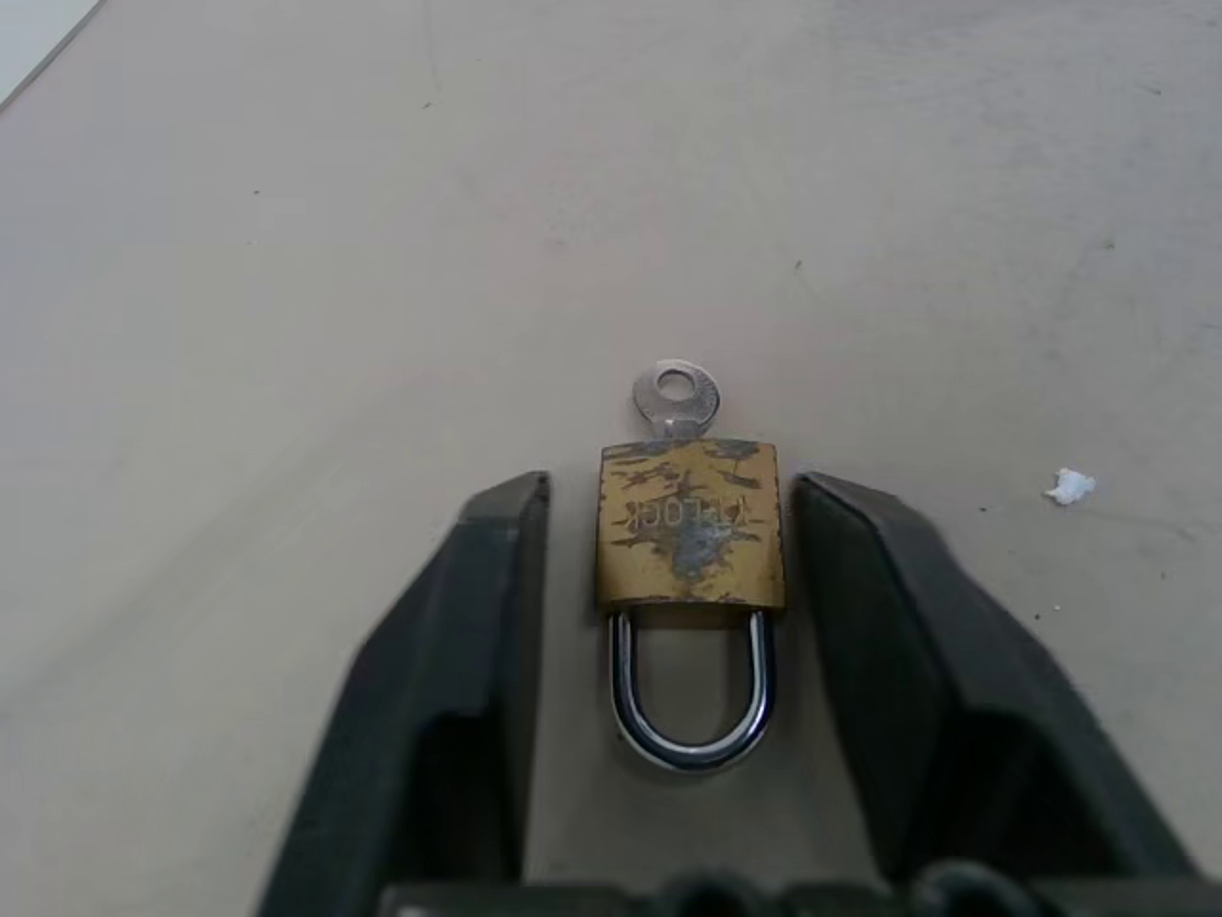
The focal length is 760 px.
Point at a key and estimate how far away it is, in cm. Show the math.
Location: (673, 402)
Edges: (646, 420), (711, 378)
Apparent span = sqrt((711 - 646)^2 + (420 - 378)^2) = 77 px
Real span: about 1.2 cm
Distance from the camera = focal length * real span / apparent span = 760 * 1.2 / 77 = 11.8 cm
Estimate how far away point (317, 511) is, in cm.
10.8
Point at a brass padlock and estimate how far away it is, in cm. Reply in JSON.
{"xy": [688, 526], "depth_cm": 9.7}
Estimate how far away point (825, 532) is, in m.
0.092
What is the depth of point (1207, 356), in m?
0.111
